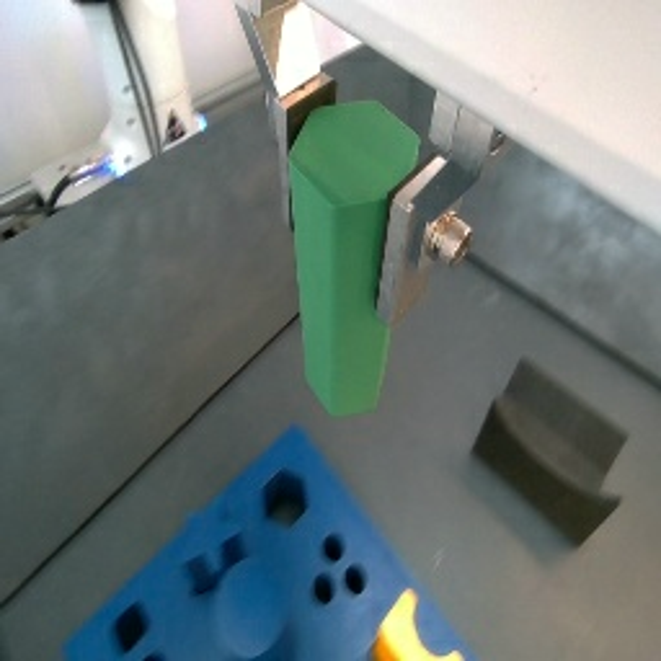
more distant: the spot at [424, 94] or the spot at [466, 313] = the spot at [424, 94]
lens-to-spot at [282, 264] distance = 0.534 m
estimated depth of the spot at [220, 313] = 0.485 m
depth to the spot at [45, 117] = 0.735 m
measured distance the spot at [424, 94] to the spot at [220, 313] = 0.443 m
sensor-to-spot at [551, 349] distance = 0.531 m
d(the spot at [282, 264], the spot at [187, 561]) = 0.315 m
